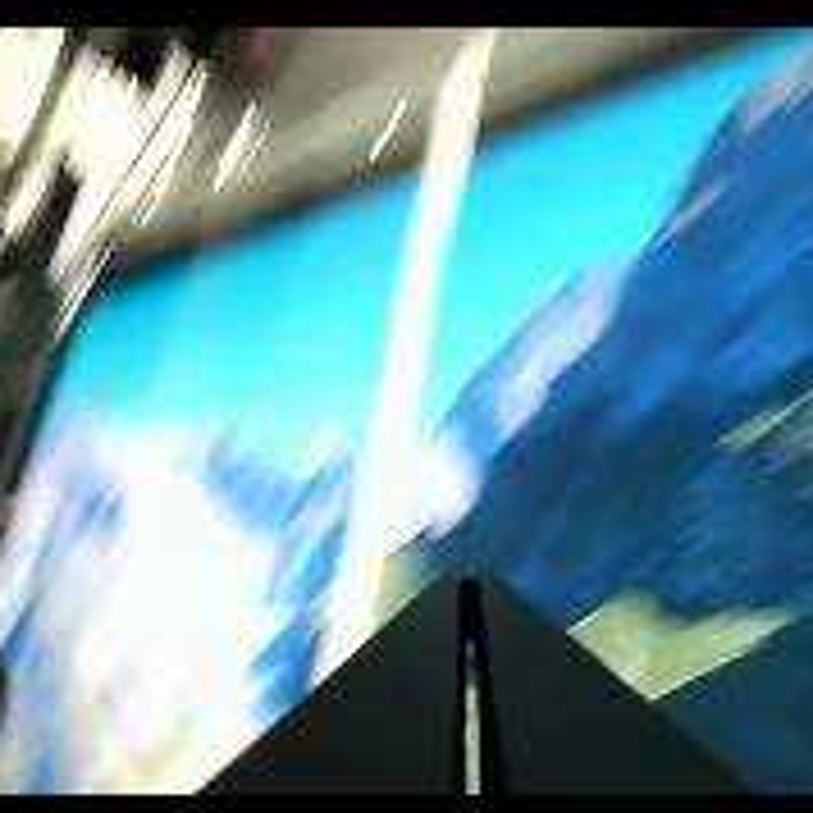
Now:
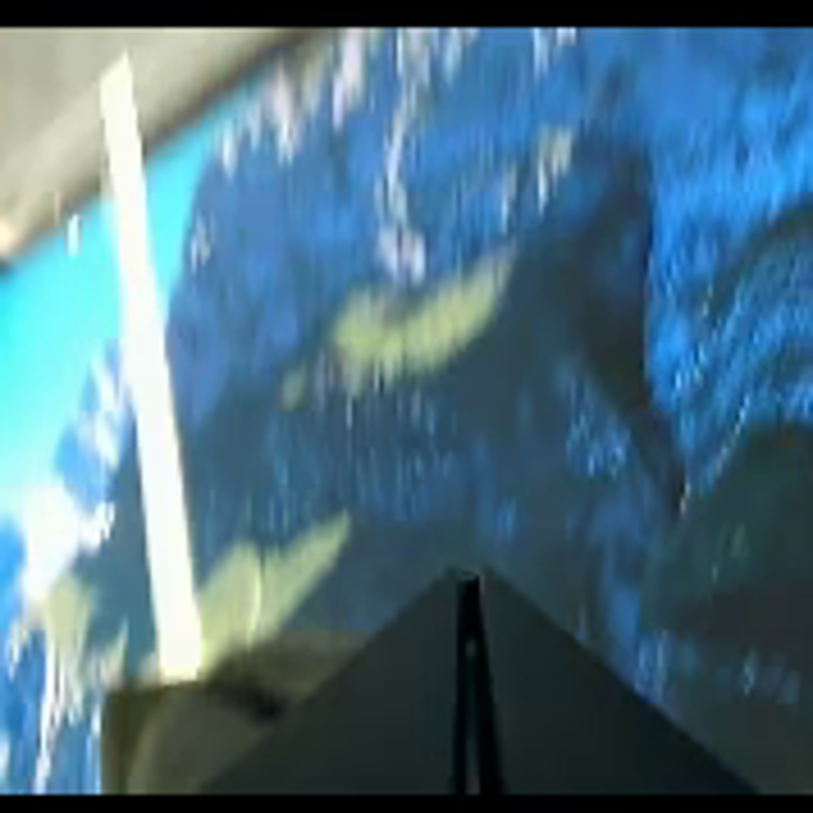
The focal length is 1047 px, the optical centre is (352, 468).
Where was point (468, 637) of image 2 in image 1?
on the gripper
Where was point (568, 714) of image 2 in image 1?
on the gripper
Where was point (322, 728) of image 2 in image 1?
on the gripper
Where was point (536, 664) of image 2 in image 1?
on the gripper
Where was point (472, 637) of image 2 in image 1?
on the gripper
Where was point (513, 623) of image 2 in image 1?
on the gripper
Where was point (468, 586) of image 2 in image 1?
on the gripper
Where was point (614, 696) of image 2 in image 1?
on the gripper
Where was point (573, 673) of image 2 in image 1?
on the gripper
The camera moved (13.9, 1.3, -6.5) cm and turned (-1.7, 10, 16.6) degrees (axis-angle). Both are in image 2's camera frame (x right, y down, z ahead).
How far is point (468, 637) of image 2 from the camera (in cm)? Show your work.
Same point in image 1: it moves with the camera, so can't triangulate
Depth by eye ≈ 14.2 cm
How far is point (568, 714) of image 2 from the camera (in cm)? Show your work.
Same point in image 1: it moves with the camera, so can't triangulate
Depth by eye ≈ 11.4 cm
